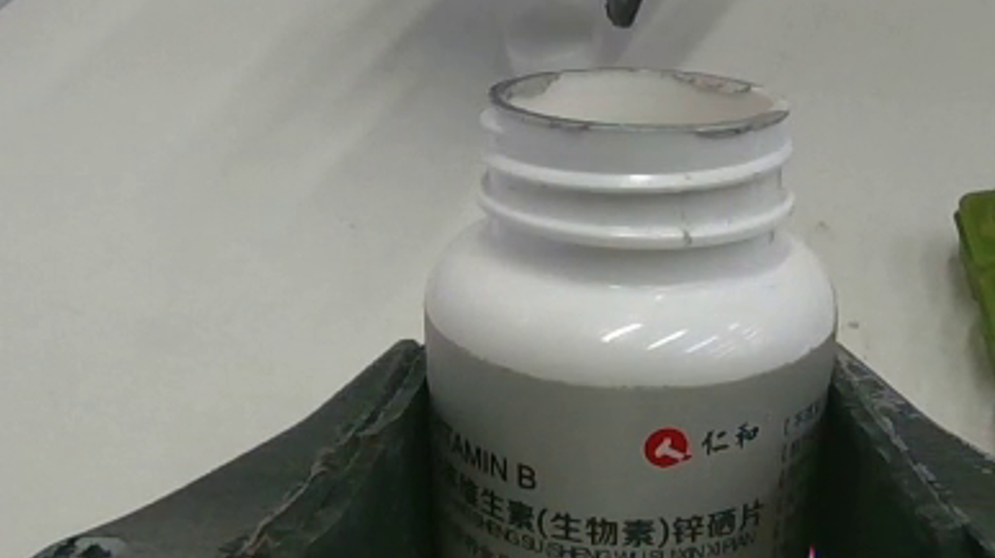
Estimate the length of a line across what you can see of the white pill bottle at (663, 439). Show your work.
Physical size ≈ 4.4 cm
Opposite edges: (435, 439), (816, 439)
Size in pixels = 816 - 435 = 381 px
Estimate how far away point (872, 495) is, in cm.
10.4
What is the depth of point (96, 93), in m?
0.47
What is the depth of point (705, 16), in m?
0.43
